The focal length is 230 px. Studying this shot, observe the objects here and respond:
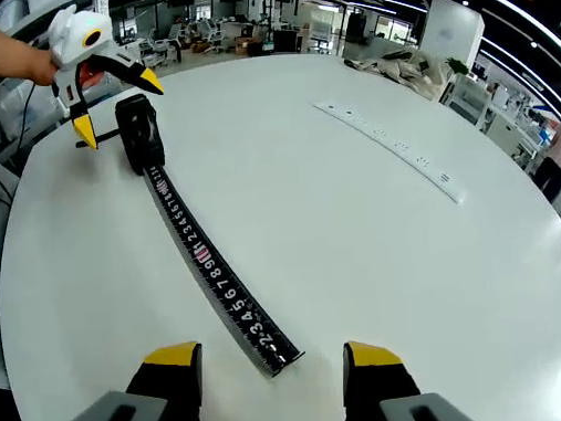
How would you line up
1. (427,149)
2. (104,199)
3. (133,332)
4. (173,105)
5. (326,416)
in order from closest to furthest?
1. (326,416)
2. (133,332)
3. (104,199)
4. (427,149)
5. (173,105)

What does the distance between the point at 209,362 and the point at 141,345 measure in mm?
54

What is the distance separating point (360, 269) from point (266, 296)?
82 mm

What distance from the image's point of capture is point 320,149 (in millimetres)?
295

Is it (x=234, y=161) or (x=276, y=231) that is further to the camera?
(x=234, y=161)

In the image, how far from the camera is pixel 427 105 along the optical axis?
1.857ft

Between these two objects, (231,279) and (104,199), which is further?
(104,199)

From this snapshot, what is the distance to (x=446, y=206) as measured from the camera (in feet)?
0.832

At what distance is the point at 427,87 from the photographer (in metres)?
0.654

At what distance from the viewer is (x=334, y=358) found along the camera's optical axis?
0.135m

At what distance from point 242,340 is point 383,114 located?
46.8 centimetres

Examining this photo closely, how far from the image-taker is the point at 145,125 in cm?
21.3

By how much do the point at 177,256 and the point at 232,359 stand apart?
94 mm

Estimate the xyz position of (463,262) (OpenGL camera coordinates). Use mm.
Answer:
(202, -51, -196)

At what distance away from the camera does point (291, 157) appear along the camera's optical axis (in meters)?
0.278

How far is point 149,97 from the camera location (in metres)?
0.424

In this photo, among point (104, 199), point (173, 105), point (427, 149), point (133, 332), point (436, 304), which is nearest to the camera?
point (133, 332)

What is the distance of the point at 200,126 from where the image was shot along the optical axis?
1.056ft

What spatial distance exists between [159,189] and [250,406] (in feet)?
0.693

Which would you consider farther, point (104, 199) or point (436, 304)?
point (104, 199)

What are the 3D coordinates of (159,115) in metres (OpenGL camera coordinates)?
(-0.211, 0.175, -0.355)

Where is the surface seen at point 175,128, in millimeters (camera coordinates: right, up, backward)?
(-158, 129, -318)

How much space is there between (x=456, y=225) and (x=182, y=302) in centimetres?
30.8
